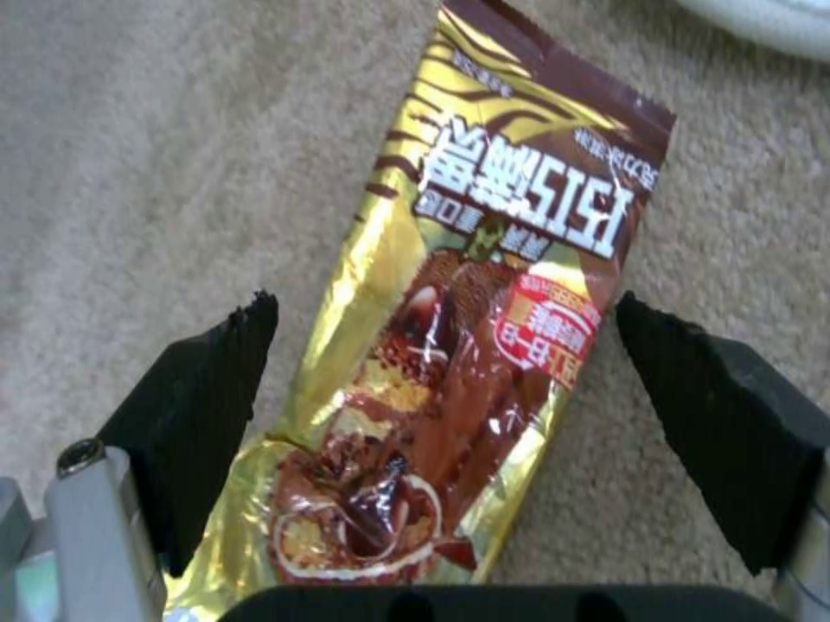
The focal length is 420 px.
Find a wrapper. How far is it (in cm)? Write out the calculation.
Pixel: (514, 178)
Opposite edges: (323, 300), (561, 412)
Apparent size = sqrt((561 - 323)**2 + (412 - 300)**2) = 263 px
True size ~ 6.9 cm
Distance = focal length * true size / apparent size = 420 * 6.9 / 263 = 11.0 cm
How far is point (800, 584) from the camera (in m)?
0.069
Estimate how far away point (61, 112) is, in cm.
19.2
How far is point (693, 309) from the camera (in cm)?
11.9
